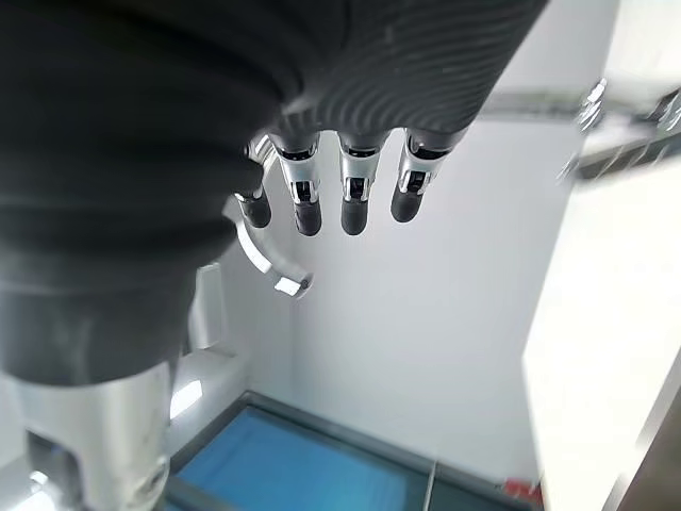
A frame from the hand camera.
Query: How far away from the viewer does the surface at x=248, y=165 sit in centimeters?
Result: I'd estimate 6.8 centimeters.
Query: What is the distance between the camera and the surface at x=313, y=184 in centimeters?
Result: That's 17.3 centimeters.
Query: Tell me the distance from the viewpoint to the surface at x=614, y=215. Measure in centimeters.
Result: It's 56.3 centimeters away.
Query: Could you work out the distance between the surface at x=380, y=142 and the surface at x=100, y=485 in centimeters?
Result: Around 11.4 centimeters.
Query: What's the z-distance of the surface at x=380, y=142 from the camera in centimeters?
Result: It's 11.3 centimeters away.
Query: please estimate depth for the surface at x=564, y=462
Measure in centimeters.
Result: About 51.3 centimeters.
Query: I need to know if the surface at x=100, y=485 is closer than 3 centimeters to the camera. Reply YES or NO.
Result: NO
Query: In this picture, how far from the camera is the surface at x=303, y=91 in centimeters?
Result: 7.1 centimeters.
